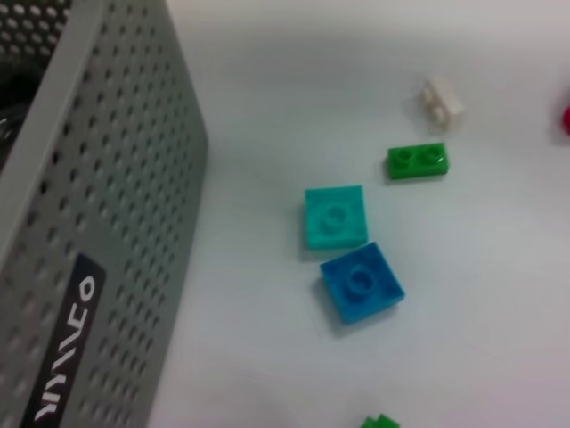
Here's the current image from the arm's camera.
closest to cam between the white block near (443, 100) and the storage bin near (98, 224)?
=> Should be the storage bin.
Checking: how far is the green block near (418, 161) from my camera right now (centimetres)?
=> The green block near (418, 161) sits about 30.0 centimetres away.
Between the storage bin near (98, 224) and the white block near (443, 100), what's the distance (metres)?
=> 0.216 metres
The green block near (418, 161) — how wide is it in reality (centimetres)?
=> 1.8 centimetres or so.
